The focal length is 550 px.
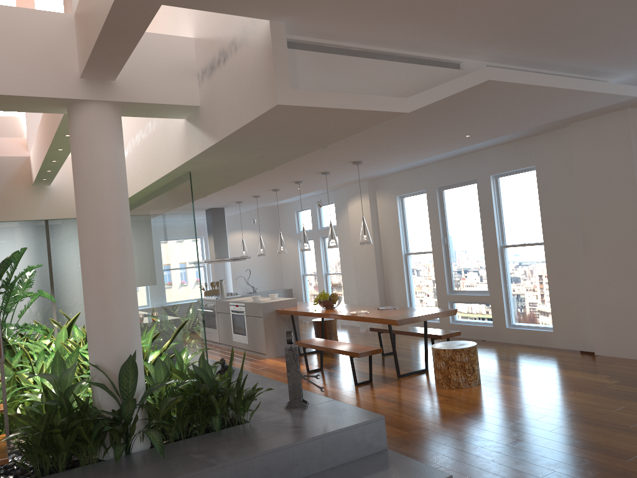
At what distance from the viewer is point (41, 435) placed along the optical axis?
10.5 feet

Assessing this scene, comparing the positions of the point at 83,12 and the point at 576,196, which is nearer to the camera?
the point at 83,12

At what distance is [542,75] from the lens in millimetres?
3973

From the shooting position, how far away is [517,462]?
3.61 metres

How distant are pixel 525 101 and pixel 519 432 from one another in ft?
8.40

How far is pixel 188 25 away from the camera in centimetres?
390

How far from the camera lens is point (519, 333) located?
7.45 metres

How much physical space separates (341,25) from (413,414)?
3.33 meters

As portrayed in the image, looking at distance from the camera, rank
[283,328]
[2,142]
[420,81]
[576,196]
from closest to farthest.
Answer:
1. [420,81]
2. [576,196]
3. [2,142]
4. [283,328]

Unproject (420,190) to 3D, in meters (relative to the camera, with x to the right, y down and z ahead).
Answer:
(1.66, -0.79, 8.92)

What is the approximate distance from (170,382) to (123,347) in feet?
1.23

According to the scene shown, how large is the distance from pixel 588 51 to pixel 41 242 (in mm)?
6554

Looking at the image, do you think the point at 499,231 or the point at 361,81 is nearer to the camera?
the point at 361,81

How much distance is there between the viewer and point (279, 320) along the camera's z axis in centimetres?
837

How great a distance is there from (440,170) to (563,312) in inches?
111

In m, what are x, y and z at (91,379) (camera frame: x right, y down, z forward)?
(-1.43, 0.89, 3.47)

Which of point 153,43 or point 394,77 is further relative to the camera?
point 153,43

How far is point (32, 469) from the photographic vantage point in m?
3.37

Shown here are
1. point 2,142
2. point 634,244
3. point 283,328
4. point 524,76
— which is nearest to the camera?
point 524,76

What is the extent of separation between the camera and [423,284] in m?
9.13

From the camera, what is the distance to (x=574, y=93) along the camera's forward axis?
4.29 metres

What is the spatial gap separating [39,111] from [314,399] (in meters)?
2.80

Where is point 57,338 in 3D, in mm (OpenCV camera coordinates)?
(-2400, 918, 5074)
